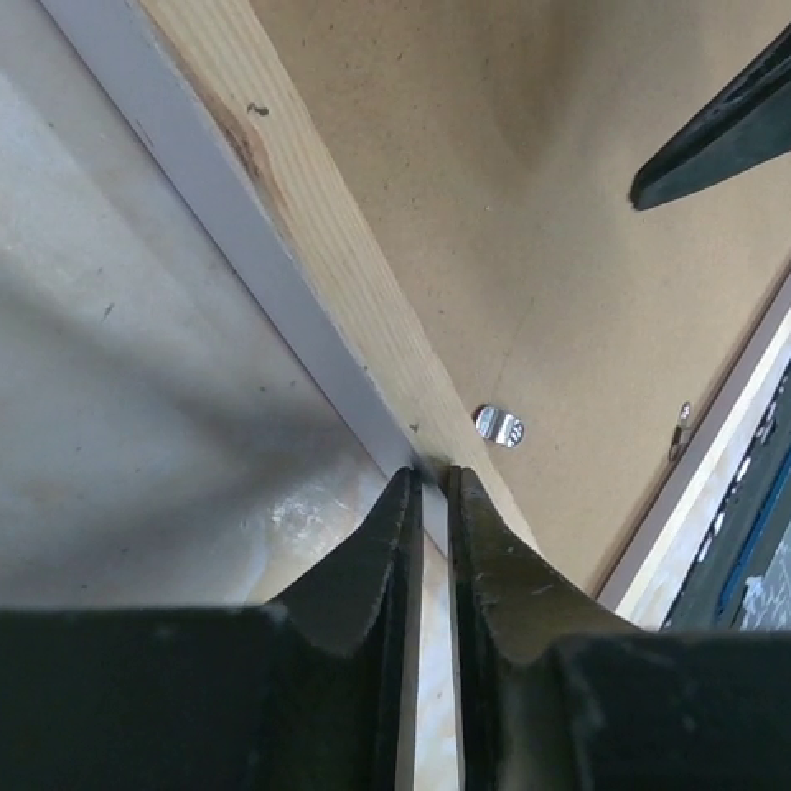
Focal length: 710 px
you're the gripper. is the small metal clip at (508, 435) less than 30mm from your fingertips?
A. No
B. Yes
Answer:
A.
